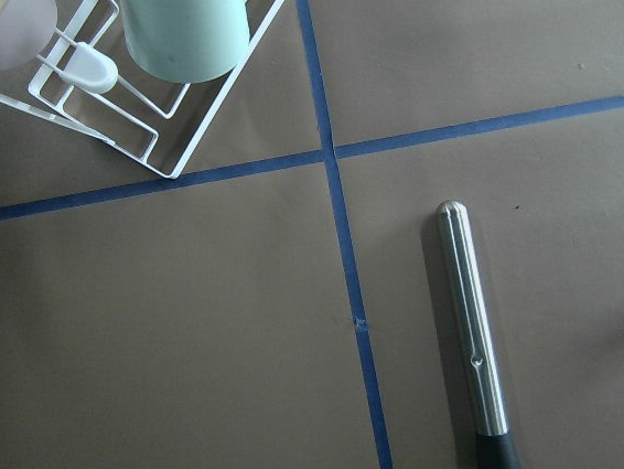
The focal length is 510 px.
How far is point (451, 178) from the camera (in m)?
0.400
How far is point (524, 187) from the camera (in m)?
0.399
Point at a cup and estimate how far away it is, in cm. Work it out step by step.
Pixel: (183, 8)
Edge pixels: (123, 13), (244, 3)
Size in the image = sqrt((244 - 123)^2 + (13 - 3)^2) = 121 px
True size ≈ 6.6 cm
Distance = focal length * true size / size in the image = 510 * 6.6 / 121 = 27.8 cm
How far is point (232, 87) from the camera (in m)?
0.403
